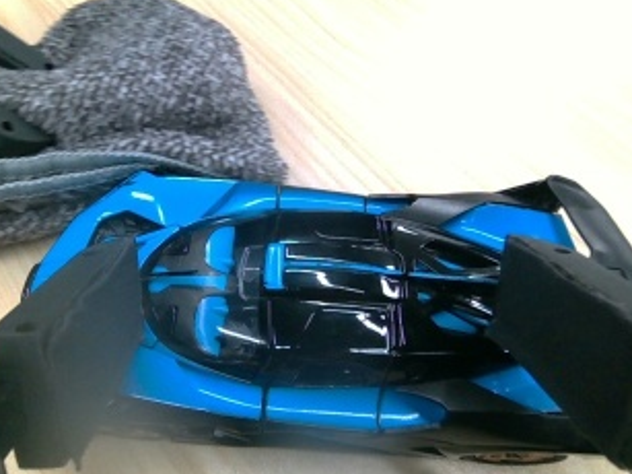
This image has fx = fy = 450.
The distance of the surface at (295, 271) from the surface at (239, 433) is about 4 centimeters.
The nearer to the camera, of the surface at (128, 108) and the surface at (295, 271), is the surface at (295, 271).
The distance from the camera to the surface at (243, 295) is 9 centimeters.
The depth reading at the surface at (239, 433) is 9 centimeters.
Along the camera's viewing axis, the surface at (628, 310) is 6 centimeters out.
